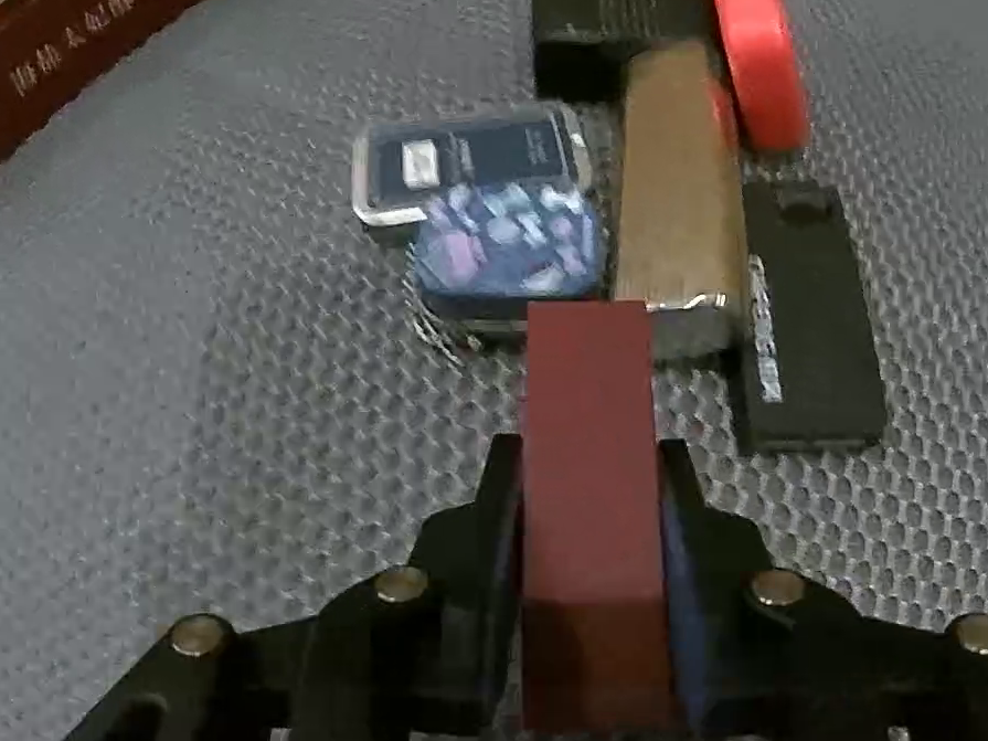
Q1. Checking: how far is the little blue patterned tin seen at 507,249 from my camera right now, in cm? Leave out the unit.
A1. 14.2

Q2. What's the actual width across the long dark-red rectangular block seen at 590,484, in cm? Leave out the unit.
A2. 2.1

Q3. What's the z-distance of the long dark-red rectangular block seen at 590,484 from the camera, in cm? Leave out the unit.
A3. 10.4

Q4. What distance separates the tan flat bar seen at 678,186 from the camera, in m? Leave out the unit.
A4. 0.150

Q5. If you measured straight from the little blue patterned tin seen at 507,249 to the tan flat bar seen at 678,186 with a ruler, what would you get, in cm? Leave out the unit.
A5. 4.0

